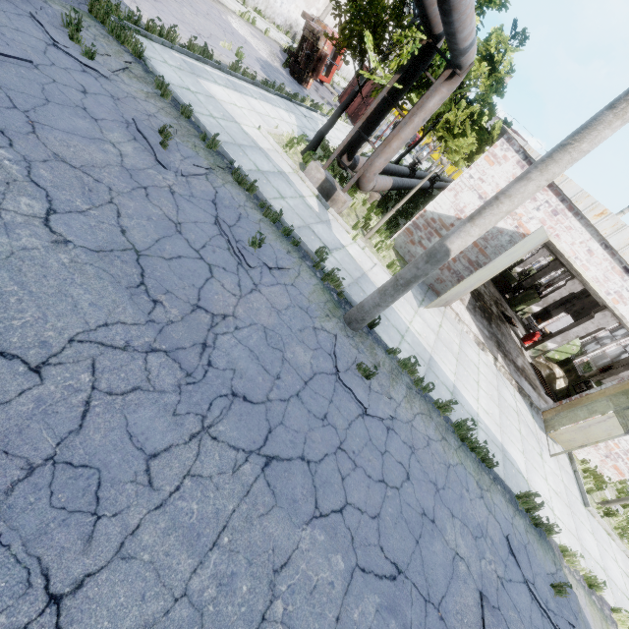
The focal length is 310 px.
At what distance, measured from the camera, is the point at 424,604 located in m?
4.19

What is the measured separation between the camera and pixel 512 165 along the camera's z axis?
33.3 feet

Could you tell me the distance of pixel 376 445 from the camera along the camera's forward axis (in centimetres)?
537

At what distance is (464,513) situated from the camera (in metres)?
5.84

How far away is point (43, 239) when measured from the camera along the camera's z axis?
372cm

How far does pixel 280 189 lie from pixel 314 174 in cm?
207

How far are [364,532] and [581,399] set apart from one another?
1154 cm

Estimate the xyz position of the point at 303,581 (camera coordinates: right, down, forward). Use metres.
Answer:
(-0.12, 2.89, 3.40)

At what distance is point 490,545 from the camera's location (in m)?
5.79

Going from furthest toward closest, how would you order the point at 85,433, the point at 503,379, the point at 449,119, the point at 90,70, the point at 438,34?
the point at 449,119 > the point at 503,379 > the point at 438,34 > the point at 90,70 > the point at 85,433

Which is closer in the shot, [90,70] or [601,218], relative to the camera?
[90,70]

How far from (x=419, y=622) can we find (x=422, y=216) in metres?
11.3

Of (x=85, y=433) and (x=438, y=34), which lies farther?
(x=438, y=34)

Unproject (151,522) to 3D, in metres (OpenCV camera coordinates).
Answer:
(-1.48, 1.90, 2.87)

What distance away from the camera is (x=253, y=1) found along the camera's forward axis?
23.9 metres

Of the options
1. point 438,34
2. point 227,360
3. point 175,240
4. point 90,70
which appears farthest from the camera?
point 438,34

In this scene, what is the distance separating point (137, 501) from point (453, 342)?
1016 centimetres

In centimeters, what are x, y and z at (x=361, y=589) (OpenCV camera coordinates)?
(56, 329, 376)

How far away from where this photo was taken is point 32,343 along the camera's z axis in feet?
10.1

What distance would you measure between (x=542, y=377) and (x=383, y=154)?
13231 millimetres

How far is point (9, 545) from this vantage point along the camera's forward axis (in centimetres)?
228

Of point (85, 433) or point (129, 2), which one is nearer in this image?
point (85, 433)

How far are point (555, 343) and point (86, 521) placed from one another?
1961cm
